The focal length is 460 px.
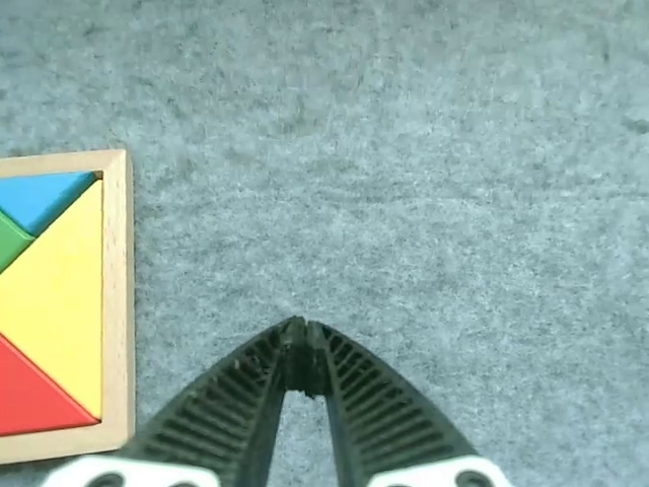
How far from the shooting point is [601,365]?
0.195 m

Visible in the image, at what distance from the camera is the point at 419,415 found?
9.0 centimetres

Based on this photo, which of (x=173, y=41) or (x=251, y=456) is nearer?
(x=251, y=456)

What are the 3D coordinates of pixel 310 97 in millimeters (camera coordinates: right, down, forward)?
(-12, -70, 218)

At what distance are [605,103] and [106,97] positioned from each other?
0.239m

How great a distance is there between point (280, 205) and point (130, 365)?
89 mm

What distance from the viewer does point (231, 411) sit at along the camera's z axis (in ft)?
0.295

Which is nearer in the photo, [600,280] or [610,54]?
[600,280]

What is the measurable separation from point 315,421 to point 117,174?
13.3cm

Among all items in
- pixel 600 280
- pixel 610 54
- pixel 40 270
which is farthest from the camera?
pixel 610 54

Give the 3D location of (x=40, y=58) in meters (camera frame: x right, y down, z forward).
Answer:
(-0.140, -0.088, 0.216)

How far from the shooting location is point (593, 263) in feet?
0.675

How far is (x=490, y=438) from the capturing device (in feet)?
0.608

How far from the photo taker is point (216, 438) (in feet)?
0.273

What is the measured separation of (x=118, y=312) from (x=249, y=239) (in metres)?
0.060

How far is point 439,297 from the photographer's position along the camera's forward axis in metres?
0.198

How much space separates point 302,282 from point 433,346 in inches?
2.42

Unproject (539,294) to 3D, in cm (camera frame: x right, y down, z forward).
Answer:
(8.9, 2.2, 20.1)

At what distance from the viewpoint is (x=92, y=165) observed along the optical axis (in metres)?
0.196

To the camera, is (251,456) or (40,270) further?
(40,270)

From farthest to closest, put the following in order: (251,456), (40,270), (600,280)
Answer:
(600,280) → (40,270) → (251,456)

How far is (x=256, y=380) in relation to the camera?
99 millimetres

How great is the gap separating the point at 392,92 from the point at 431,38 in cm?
3.7
